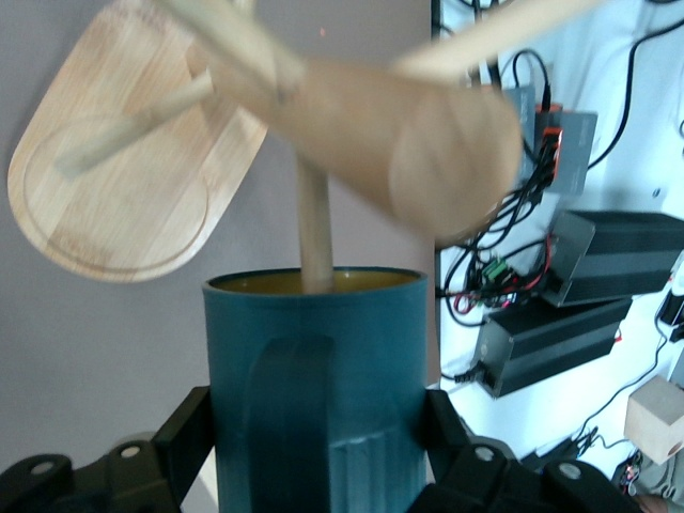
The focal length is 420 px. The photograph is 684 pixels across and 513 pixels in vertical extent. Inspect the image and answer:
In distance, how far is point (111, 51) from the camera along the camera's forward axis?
10.31 inches

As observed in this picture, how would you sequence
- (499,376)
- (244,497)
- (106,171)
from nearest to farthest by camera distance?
1. (244,497)
2. (106,171)
3. (499,376)

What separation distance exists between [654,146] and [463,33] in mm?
628

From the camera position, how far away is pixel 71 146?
0.908 ft

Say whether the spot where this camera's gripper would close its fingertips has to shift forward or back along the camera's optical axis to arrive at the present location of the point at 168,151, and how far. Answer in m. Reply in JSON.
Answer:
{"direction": "forward", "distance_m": 0.137}

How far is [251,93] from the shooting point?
0.389 feet

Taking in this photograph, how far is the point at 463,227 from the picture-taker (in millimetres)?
67

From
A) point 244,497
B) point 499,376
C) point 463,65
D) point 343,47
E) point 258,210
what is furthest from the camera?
point 499,376

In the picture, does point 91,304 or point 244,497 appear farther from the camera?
point 91,304

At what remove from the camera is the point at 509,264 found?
21.58 inches

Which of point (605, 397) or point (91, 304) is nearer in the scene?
point (91, 304)

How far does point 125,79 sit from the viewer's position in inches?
10.68

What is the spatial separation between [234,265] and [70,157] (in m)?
0.15

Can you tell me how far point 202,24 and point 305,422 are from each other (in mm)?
85

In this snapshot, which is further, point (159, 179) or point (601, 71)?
point (601, 71)

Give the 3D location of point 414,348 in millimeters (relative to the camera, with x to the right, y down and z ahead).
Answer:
(21, 27, 126)

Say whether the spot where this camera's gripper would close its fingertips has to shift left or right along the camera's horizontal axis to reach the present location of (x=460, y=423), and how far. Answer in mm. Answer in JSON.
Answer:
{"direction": "right", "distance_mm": 46}

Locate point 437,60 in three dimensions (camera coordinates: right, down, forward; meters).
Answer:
(0.021, -0.045, 0.092)

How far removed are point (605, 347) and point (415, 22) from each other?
0.58 meters

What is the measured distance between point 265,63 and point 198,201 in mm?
259

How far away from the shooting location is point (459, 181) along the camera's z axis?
0.06 m

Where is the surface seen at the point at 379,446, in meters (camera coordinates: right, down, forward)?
(0.010, 0.053, 0.117)

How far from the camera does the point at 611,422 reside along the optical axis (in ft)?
3.30

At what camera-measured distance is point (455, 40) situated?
0.09 meters

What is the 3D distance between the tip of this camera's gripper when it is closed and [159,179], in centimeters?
22.9

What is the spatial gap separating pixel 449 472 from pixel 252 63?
10.4cm

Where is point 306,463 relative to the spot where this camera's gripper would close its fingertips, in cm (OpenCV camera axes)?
(0.1, -1.6, -7.0)
